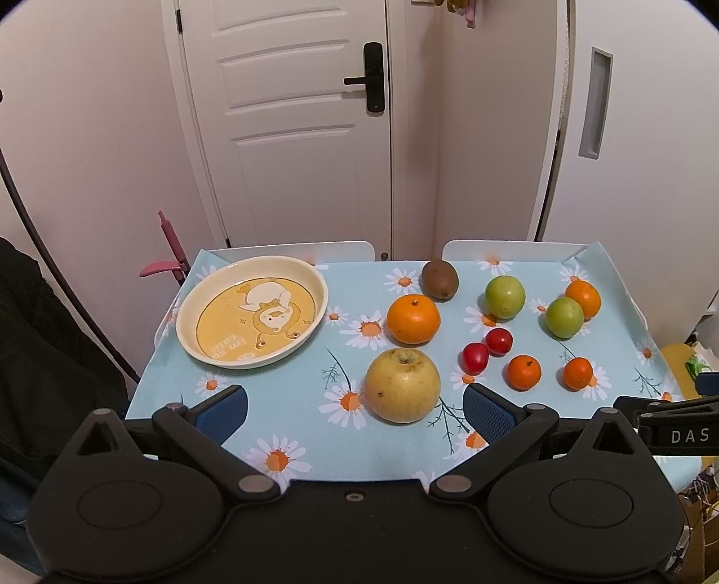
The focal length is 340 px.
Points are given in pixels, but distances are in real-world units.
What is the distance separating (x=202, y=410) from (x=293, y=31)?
1.286 metres

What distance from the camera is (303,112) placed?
1.087 m

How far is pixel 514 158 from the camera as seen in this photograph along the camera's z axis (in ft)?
1.833

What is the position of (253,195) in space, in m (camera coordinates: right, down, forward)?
(-0.439, -0.498, 1.325)

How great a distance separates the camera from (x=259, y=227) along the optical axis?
4.721ft

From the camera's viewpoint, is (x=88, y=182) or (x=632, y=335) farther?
(x=88, y=182)

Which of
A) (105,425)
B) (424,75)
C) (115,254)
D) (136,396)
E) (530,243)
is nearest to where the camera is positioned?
(105,425)

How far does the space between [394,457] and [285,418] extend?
11.7cm

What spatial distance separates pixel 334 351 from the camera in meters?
0.392

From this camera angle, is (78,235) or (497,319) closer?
(497,319)

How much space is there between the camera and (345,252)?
19.65 inches

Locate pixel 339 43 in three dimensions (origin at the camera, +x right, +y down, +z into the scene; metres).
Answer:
(-0.059, -0.943, 0.899)

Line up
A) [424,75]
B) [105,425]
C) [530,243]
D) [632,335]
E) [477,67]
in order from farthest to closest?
[424,75], [477,67], [530,243], [632,335], [105,425]

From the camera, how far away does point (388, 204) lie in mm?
1360

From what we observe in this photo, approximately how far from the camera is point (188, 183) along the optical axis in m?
1.196

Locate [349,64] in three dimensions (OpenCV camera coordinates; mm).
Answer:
(-24, -881, 956)

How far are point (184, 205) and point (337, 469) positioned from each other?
1.264 meters

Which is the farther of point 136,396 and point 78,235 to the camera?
point 78,235

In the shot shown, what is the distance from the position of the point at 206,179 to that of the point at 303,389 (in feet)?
4.112

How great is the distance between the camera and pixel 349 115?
43.08 inches

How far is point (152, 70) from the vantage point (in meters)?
0.792

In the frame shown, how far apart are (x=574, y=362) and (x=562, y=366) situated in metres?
0.036

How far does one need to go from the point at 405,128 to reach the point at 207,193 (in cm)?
86.9
